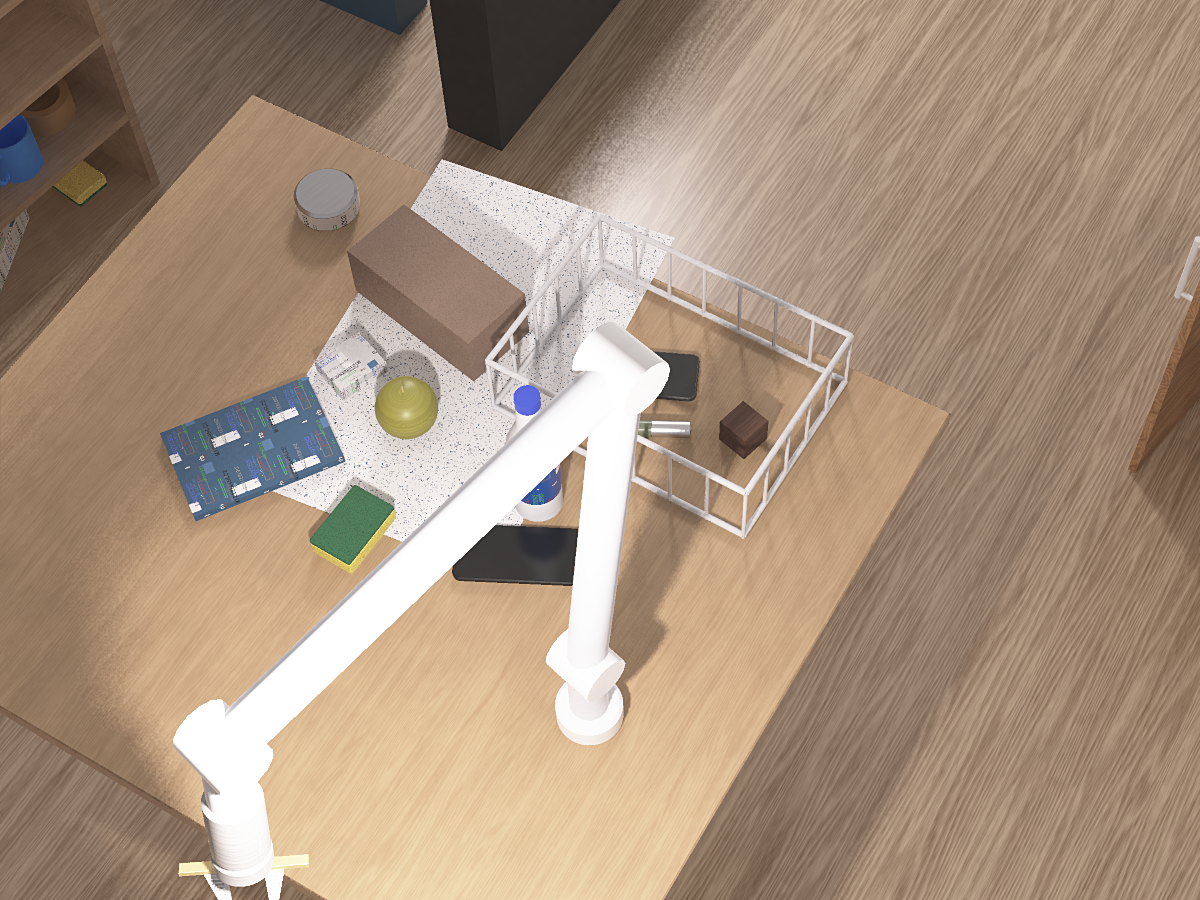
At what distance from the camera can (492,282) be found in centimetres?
247.5

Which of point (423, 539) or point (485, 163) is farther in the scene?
point (485, 163)

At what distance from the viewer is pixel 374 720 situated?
2.26m

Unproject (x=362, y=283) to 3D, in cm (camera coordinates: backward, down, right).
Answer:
(-254.6, -21.4, -30.5)

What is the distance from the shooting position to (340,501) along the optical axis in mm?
2383

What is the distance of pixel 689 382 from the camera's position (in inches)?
97.65

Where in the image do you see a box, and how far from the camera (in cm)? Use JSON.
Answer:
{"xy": [437, 290], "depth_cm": 247.2}

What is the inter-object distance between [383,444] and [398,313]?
0.597 feet

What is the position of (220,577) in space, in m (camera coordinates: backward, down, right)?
(-2.366, 0.152, -0.453)

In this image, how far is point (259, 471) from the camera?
2429 mm

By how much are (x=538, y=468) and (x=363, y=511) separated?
2.290 feet

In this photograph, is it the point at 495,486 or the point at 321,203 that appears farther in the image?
the point at 321,203

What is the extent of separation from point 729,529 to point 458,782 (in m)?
0.45

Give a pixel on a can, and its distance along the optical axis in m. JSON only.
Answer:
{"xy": [327, 199], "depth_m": 2.618}

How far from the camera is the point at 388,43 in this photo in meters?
3.78

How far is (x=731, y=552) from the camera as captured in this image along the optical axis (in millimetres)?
2362

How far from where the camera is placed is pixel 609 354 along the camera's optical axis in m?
1.72

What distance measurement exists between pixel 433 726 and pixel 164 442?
517mm

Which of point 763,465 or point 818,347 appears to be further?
point 818,347
